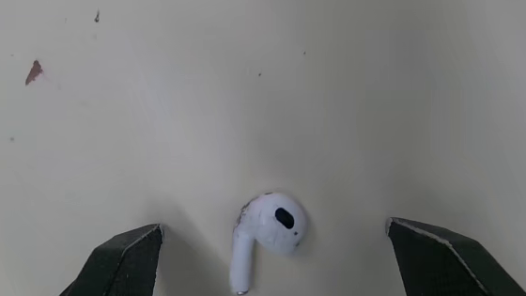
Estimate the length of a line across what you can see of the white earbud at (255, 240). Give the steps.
Actual span ≈ 2.5 cm
Opposite edges: (230, 262), (298, 203)
Span in the image = sqrt((298 - 230)^2 + (262 - 203)^2) = 90 px
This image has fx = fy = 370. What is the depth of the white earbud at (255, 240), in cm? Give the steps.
Depth = focal length * actual span / span in the image = 370 * 2.5 / 90 = 10.3 cm
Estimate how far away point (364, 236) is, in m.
0.103
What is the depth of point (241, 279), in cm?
10.3
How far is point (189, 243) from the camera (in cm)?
10.4
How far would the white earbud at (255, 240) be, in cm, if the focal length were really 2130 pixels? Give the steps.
Depth = focal length * actual span / span in the image = 2130 * 2.5 / 90 = 59.2 cm
